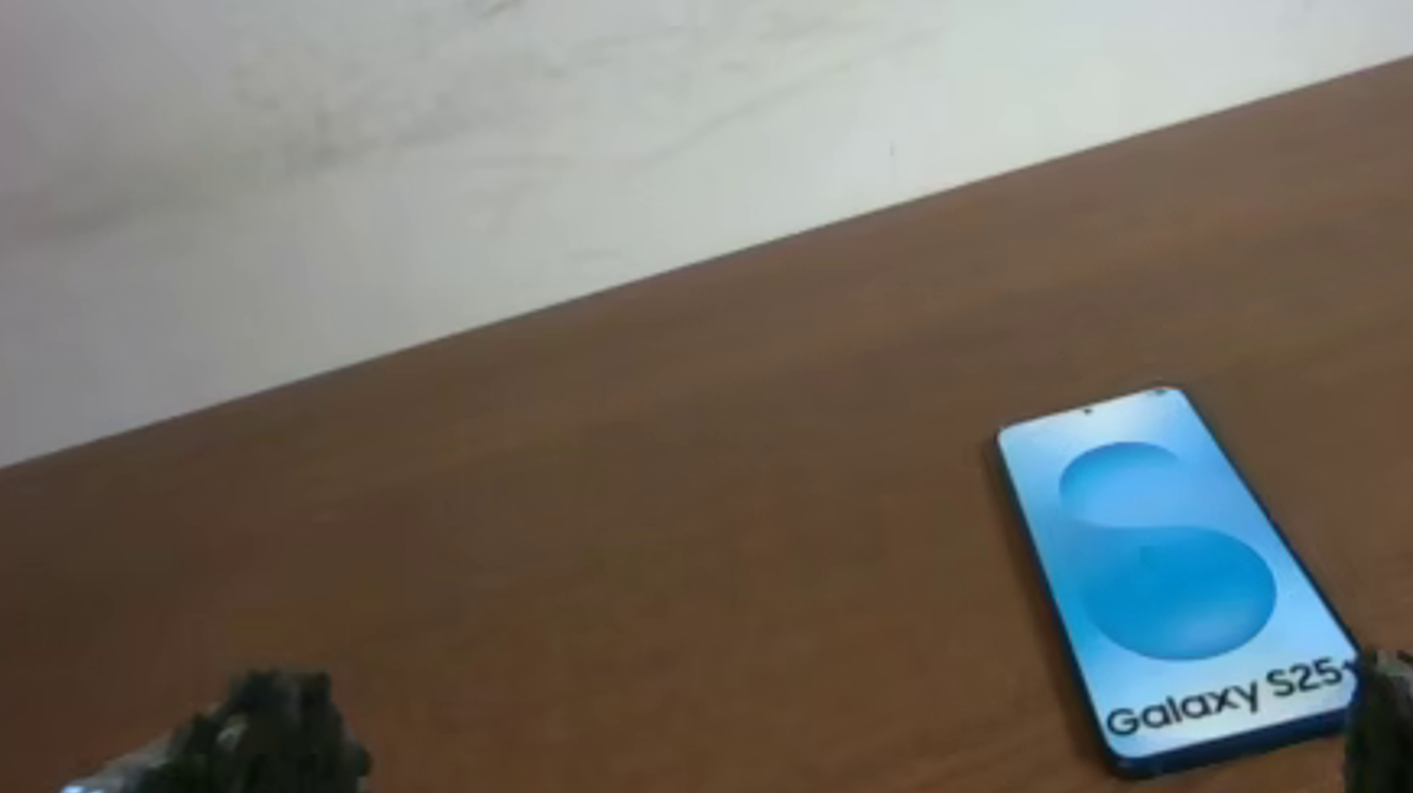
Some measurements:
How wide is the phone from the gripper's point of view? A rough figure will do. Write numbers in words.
Seven centimetres
